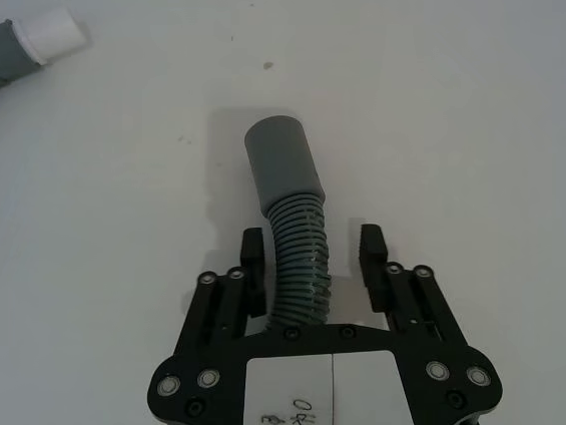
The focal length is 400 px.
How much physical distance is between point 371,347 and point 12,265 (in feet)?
0.48

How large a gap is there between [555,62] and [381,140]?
10.2 cm

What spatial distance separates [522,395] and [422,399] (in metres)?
0.07

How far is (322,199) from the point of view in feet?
0.55

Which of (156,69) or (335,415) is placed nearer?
(335,415)

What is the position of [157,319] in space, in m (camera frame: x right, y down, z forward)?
(-0.048, 0.041, 0.155)

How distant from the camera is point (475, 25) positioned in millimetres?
197

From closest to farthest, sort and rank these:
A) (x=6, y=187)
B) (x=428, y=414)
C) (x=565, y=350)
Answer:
(x=428, y=414) → (x=565, y=350) → (x=6, y=187)

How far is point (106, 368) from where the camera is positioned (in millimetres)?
149

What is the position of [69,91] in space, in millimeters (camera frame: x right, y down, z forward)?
(-102, -58, 189)

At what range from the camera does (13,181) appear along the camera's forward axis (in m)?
0.17

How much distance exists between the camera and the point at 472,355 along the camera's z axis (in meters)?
0.11

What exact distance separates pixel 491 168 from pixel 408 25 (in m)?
0.09

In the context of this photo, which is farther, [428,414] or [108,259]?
[108,259]

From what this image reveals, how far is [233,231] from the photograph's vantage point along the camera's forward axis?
0.541 feet

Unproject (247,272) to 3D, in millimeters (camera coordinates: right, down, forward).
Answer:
(-13, 23, 154)

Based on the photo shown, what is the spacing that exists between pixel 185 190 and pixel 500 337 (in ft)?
0.46

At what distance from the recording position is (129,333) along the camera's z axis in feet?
0.50

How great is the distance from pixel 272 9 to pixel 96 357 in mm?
181

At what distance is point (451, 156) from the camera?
17.3cm

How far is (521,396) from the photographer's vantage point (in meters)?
0.14

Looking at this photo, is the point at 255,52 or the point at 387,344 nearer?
the point at 387,344

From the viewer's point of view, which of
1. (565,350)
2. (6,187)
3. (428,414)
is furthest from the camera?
(6,187)
